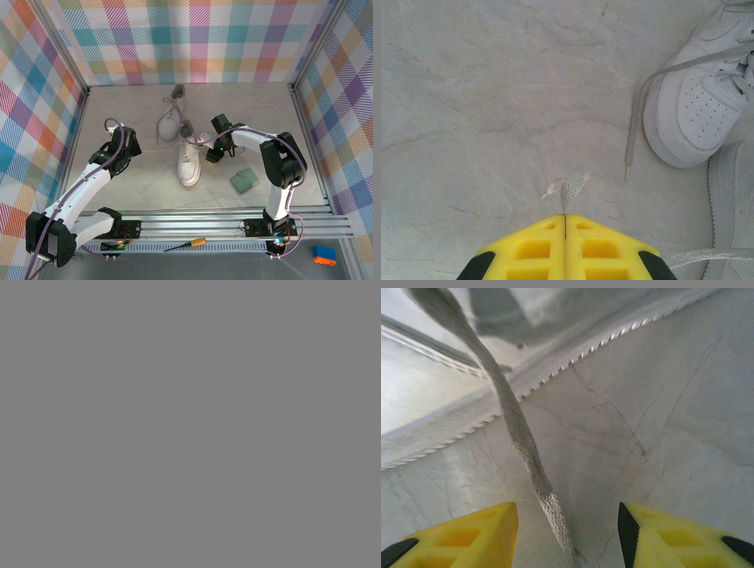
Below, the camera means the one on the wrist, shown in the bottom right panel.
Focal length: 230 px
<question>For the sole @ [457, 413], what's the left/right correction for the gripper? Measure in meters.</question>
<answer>left: 0.050</answer>
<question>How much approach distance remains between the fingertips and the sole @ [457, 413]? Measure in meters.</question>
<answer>0.026</answer>
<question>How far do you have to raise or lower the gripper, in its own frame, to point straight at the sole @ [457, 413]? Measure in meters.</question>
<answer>up: 0.033</answer>
